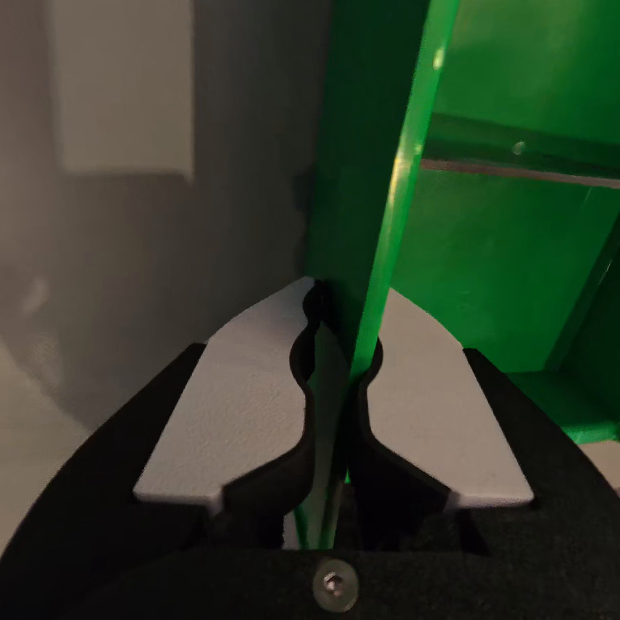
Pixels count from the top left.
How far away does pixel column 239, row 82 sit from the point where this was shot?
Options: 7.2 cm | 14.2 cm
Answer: 14.2 cm
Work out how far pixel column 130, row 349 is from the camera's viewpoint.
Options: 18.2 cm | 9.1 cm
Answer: 18.2 cm
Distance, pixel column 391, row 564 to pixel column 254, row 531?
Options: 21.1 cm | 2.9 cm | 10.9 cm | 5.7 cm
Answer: 2.9 cm
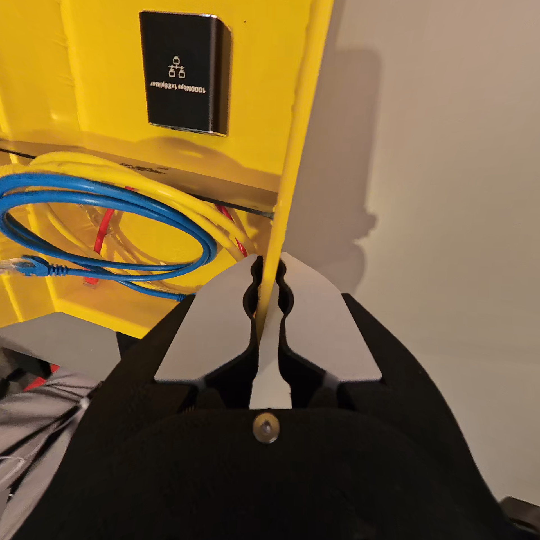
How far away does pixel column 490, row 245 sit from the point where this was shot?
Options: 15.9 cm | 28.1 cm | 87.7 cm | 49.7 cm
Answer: 15.9 cm
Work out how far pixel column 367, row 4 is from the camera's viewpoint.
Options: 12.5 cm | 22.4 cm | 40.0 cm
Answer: 12.5 cm
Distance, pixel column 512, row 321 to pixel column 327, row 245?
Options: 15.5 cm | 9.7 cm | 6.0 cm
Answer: 15.5 cm
